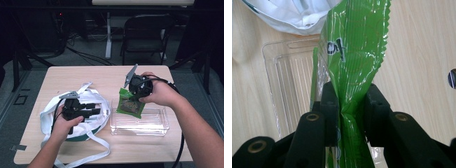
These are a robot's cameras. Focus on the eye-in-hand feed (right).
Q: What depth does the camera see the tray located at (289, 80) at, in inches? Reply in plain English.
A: From the lens, the tray located at (289, 80) is about 11.3 inches away.
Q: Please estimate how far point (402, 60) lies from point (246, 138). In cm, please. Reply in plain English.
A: Point (246, 138) lies at a distance from point (402, 60) of about 35.1 centimetres.
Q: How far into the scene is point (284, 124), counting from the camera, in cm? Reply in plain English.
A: The depth of point (284, 124) is 28.1 centimetres.
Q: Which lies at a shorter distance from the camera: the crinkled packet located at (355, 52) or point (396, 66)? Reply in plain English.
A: In the comparison between the crinkled packet located at (355, 52) and point (396, 66), the closer to the camera is the crinkled packet located at (355, 52).
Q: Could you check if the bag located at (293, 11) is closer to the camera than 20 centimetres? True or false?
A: false
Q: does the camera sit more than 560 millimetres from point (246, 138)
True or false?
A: false
